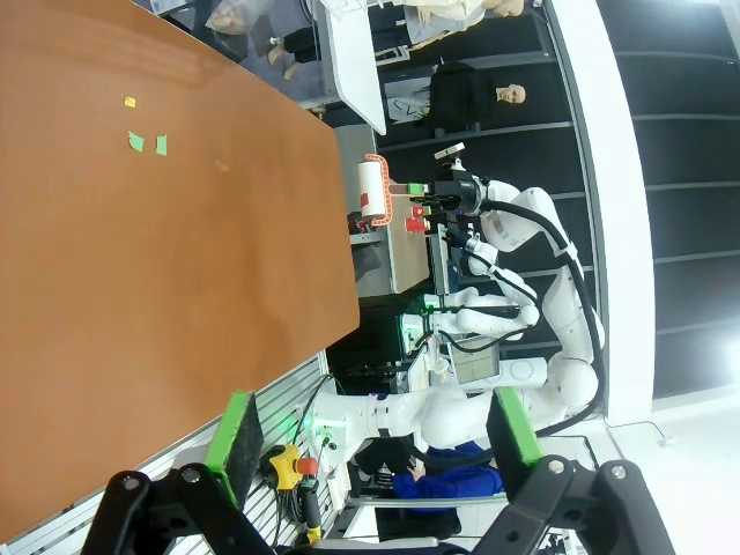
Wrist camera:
1. If I drew a straight line from point x=581, y=36 to point x=140, y=199, how long would it be?
1: 39.8 feet 2: 13.2 feet 3: 7.6 feet 4: 22.9 feet
2
2. If I drew a straight line from point x=285, y=154 to point x=309, y=84, how long would it be?
1: 3.0 feet 2: 13.6 feet 3: 6.4 feet 4: 29.0 feet
3
3. If I drew a straight line from point x=704, y=154 to point x=689, y=485, how long would it be?
1: 9.7 feet 2: 20.1 feet 3: 41.7 feet
1
